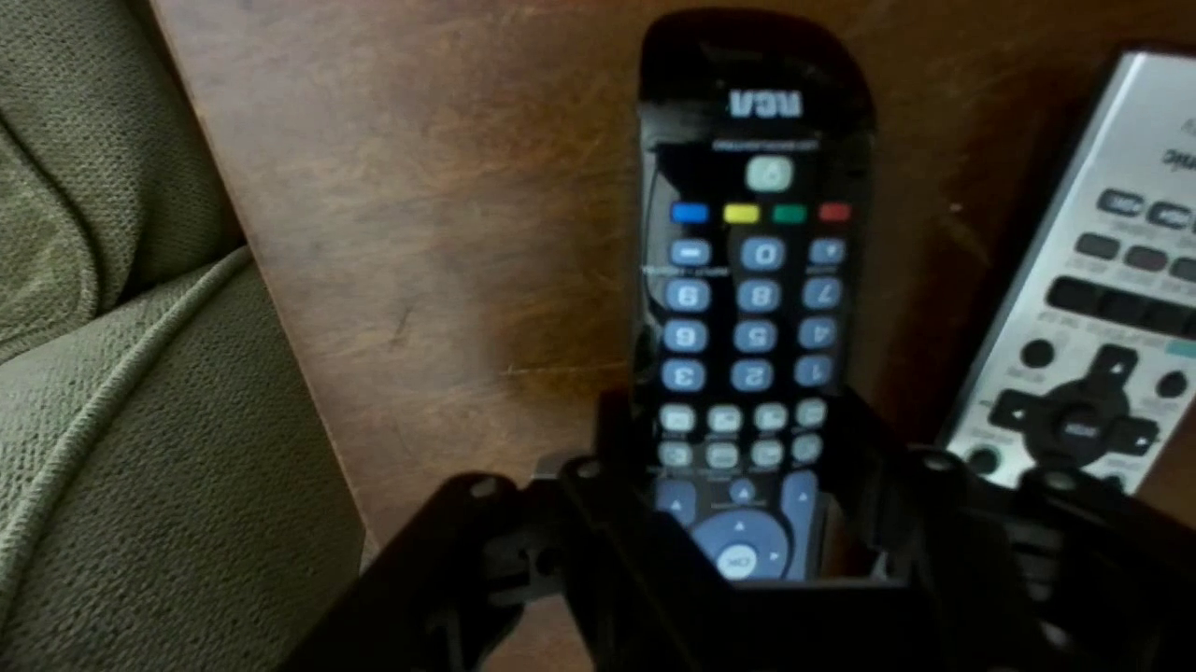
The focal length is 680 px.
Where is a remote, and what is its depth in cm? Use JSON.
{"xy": [758, 124], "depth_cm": 12.7}
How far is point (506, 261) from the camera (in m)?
0.16
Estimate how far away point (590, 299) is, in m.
0.17
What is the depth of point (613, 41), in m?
0.15
